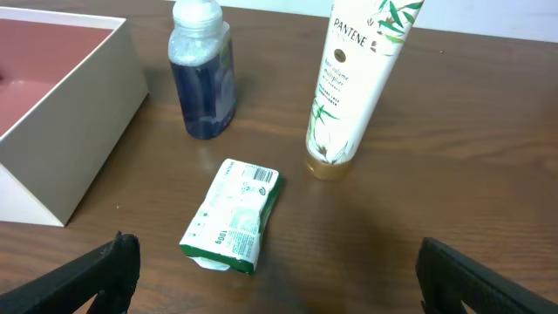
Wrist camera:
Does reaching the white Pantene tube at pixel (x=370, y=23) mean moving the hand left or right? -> right
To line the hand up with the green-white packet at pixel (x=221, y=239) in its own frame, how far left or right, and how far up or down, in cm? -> left by 3.8 cm, down by 6.4 cm
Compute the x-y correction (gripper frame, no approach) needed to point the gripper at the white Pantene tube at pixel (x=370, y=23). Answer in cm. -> right by 5.5 cm, up by 7.3 cm
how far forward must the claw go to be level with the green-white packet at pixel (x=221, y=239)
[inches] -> around 3.3 in
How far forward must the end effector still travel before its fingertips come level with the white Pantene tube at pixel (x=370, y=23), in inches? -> around 4.4 in
